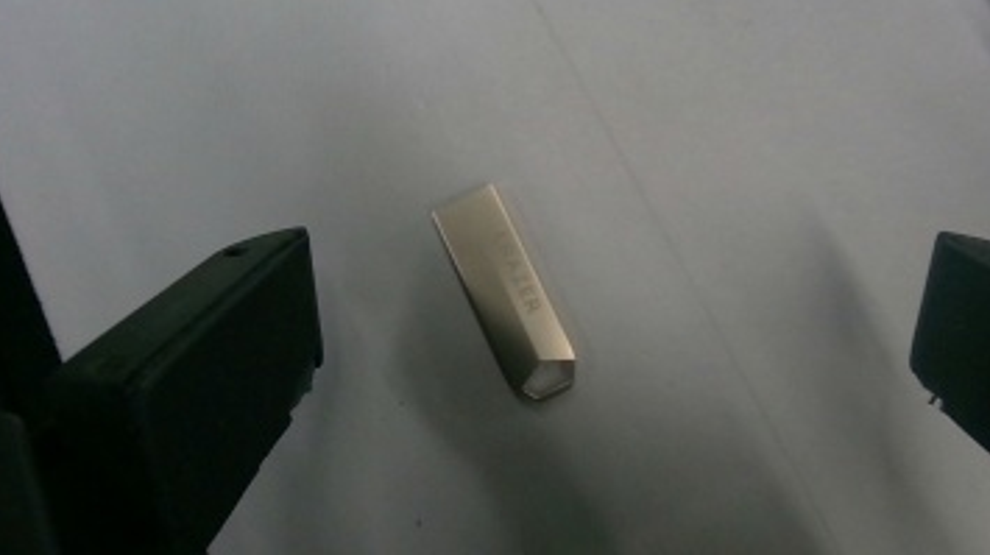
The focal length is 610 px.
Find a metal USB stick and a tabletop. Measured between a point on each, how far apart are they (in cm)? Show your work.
Metal USB stick: at (506, 297), depth ≈ 11.0 cm
Tabletop: at (748, 54), depth ≈ 11.6 cm
Offset across the image ≈ 6.5 cm
Depth offset = 11.6 - 11.0 = 0.6 cm
Distance = √(offset across the image² + depth offset²) = √(6.5² + 0.6²) = 6.5 cm
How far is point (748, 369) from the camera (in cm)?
10.9
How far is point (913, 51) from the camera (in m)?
0.12
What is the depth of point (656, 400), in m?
0.11
